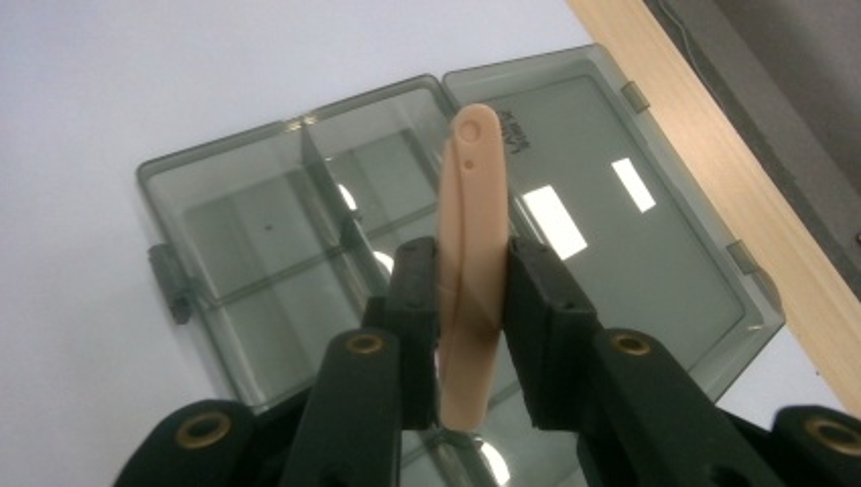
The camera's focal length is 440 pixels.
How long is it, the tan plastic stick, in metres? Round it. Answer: 0.07 m, roughly.
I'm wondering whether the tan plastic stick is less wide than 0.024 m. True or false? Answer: true
